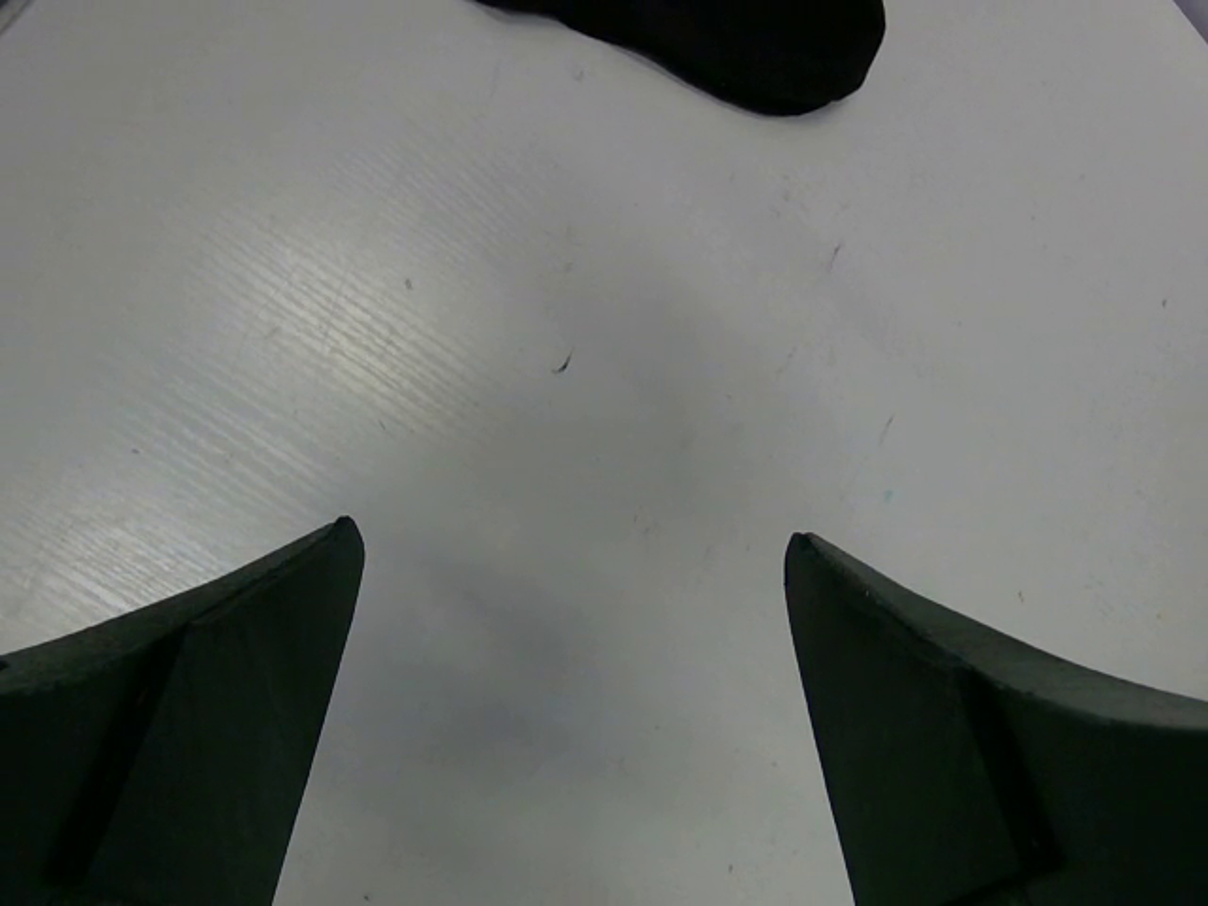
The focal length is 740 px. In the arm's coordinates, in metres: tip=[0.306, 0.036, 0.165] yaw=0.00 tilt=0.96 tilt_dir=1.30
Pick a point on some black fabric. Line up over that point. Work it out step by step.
Black fabric: pixel (778, 57)
Spot straight below the gripper: (453, 510)
Offset right in the image ~ 0.134 m
Offset up in the image ~ 0.199 m
Image right, in the arm's axes = (cos(yaw), sin(yaw)) = (cos(0.00), sin(0.00)) = (1.000, 0.000)
Image up, in the arm's axes = (-sin(yaw), cos(yaw)) = (0.000, 1.000)
Move = offset right * image right + offset up * image up = 0.134 * (1.000, 0.000) + 0.199 * (0.000, 1.000) = (0.134, 0.199) m
Target = tip + move = (0.306, 0.036) + (0.134, 0.199) = (0.440, 0.235) m
Length of the move = sqrt(0.134**2 + 0.199**2) = 0.240 m
Lined up already (within 0.02 m)? 0.240 >= 0.02, so no
